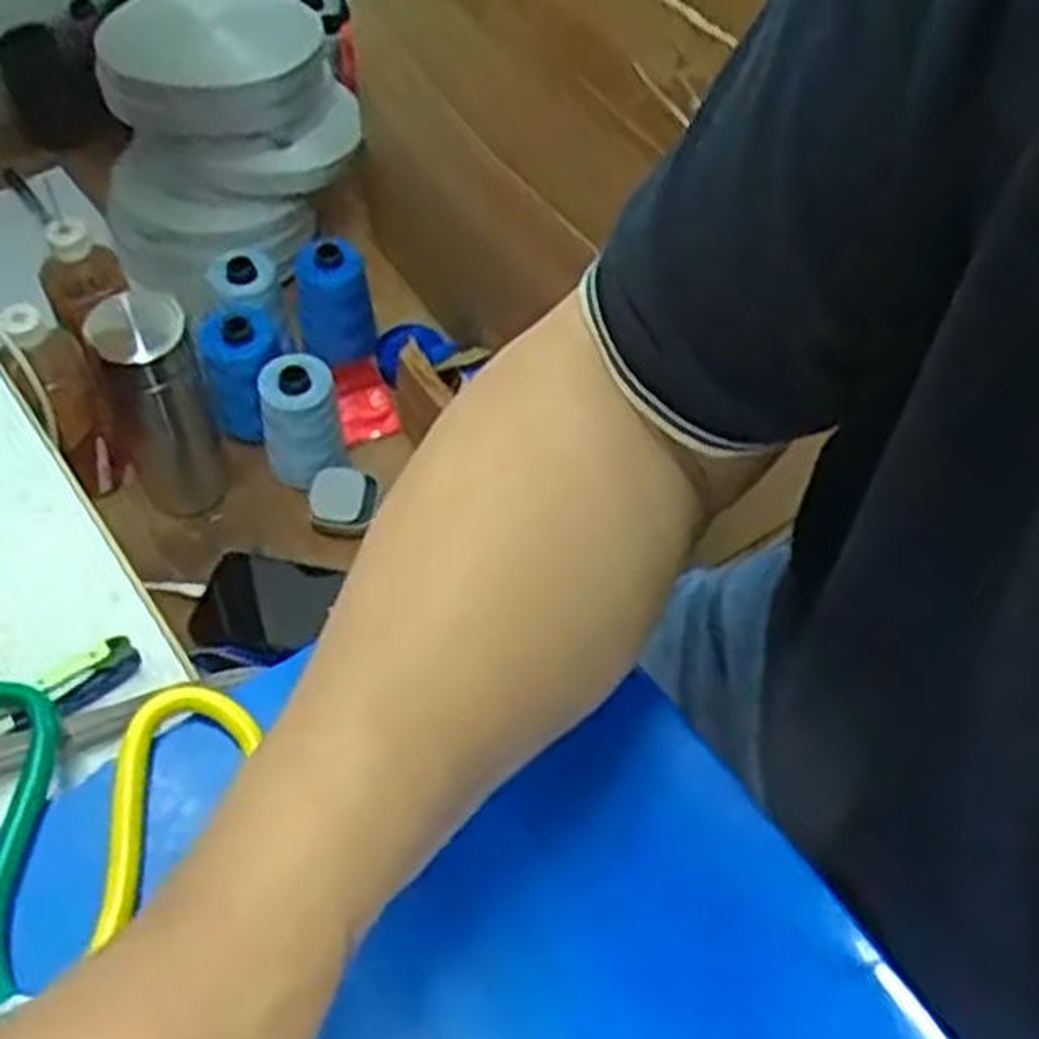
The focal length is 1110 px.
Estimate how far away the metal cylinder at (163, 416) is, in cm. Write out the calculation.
Endpoints: (123, 290), (198, 516)
Physical size ≈ 18.6 cm
Size in the image = √((198 − 123)² + (516 − 290)²) = 238 px
Distance from the camera = focal length × physical size / size in the image = 1110 × 18.6 / 238 = 86.7 cm
